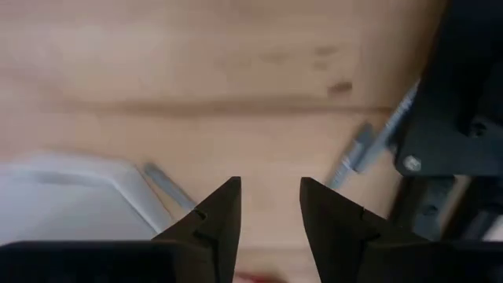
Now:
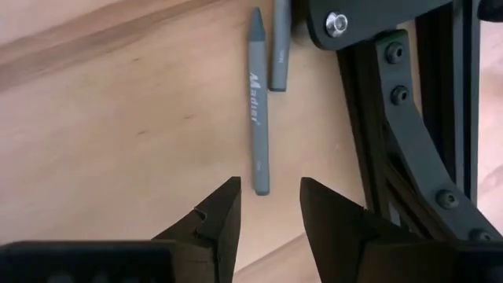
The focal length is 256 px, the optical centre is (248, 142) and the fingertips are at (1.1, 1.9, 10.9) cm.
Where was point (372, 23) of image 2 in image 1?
[436, 169]
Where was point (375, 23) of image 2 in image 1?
[438, 170]
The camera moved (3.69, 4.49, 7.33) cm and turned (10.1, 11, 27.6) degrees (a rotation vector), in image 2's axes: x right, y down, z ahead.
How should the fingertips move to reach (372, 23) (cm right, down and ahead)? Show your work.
Same point in image 1: (436, 169)
Lens distortion: small
Corrected for the turn = (436, 169) rotated by (-10.1, -11, -27.6) degrees = (373, 138)
Parallax in y = 138 - 23 = 115 px
Pixels from centre = 138 - 142 = -4 px
Depth = (focal length · move down - pixels from centre · move ahead) / parallax = (256 · 4.49 - (-4) · 7.33) / 115 = (1149.44 - (-29.32)) / 115 = 1178.76 / 115 = 10.3 cm
Right of the camera ≈ 5.1 cm
Down from the camera ≈ -4.9 cm
From the fingertips = (right, down, depth) - fingertips = (5.1, -4.9, 10.3) - (1.1, 1.9, 10.9) = (4.0, -6.8, -0.6) cm
Would the fingertips close on that exact spot? no
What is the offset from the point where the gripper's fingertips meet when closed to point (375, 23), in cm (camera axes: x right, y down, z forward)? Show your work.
Same point in image 1: (438, 170)
Lens distortion: small
Corrected for the turn = (438, 170) rotated by (-10.1, -11, -27.6) degrees = (375, 138)
Parallax in y = 138 - 23 = 115 px
Pixels from centre = 138 - 142 = -4 px
Depth = (focal length · move down - pixels from centre · move ahead) / parallax = (256 · 4.49 - (-4) · 7.33) / 115 = (1149.44 - (-29.32)) / 115 = 1178.76 / 115 = 10.3 cm
Right of the camera = (x - centre x) · depth / focal length = (375 - 248) · 10.3 / 256 = 5.1 cm
Down from the camera = (y - centre y) · depth / focal length = (23 - 142) · 10.3 / 256 = -4.8 cm
From the fingertips = (right, down, depth) - fingertips = (5.1, -4.8, 10.3) - (1.1, 1.9, 10.9) = (4.0, -6.7, -0.6) cm
Would the fingertips close on that exact spot? no
